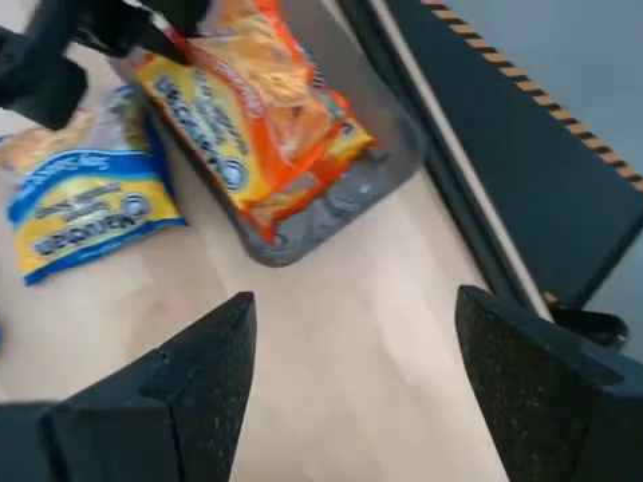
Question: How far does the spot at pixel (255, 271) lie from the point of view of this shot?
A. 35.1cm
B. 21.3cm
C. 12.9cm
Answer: A

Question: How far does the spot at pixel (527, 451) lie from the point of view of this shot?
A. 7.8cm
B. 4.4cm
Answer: A

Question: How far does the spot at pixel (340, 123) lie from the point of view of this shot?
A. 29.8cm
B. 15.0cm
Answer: A

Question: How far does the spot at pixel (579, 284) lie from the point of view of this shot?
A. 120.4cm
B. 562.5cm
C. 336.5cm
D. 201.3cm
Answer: A

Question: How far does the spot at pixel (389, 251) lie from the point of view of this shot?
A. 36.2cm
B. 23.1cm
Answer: A

